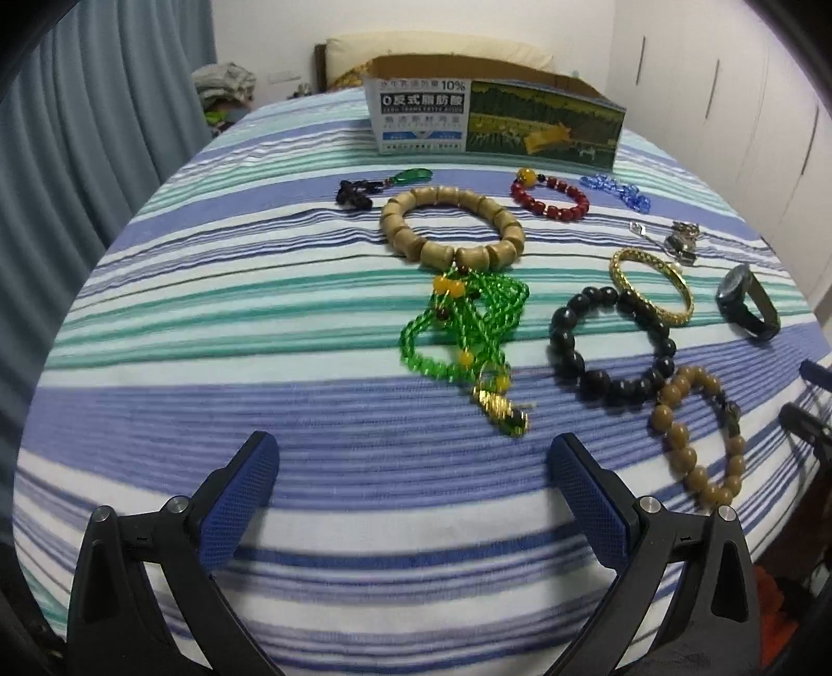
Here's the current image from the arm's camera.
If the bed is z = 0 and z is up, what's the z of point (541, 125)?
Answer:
39 millimetres.
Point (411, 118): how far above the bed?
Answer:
36 millimetres.
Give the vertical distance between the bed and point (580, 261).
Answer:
0 millimetres.
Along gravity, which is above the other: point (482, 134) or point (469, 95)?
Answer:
Point (469, 95).
